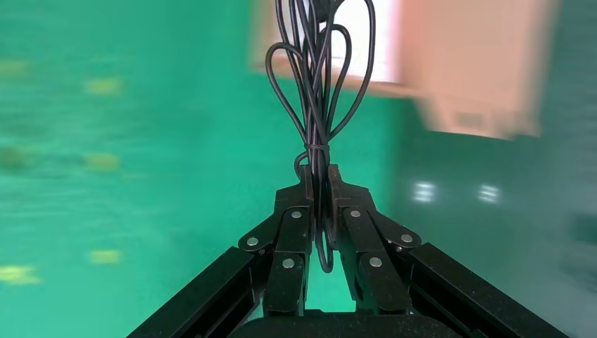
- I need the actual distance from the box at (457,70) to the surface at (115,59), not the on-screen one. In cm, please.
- 35.0 cm
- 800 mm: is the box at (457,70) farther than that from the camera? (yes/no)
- no
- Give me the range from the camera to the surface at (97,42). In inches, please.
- 9.1 in
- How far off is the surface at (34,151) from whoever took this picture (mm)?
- 223 mm
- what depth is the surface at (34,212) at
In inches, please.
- 9.0 in
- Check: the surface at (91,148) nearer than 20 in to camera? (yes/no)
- yes
